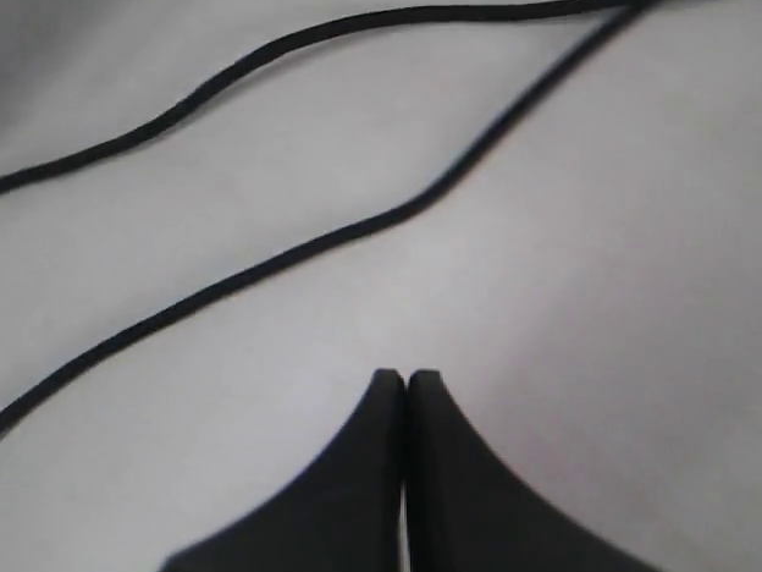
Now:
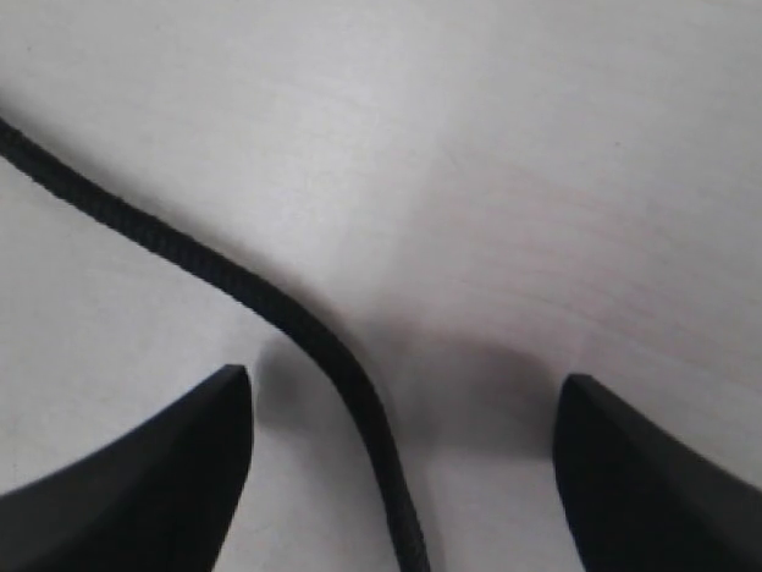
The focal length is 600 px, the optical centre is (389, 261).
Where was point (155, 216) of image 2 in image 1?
out of view
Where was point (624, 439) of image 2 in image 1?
on the gripper
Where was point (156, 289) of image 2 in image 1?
out of view
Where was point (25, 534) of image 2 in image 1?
on the gripper
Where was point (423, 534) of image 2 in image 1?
out of view
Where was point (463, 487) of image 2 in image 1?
out of view
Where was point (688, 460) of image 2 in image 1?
on the gripper
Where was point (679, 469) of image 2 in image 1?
on the gripper
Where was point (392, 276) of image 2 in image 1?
out of view
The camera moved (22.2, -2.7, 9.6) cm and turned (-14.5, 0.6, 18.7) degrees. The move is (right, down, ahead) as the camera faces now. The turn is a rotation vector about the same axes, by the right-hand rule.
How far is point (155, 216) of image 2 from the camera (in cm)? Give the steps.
In image 1: out of view, so can't triangulate
Depth by eye: about 12.7 cm
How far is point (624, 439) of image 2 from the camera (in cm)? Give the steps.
In image 1: it moves with the camera, so can't triangulate
Depth by eye: about 9.1 cm
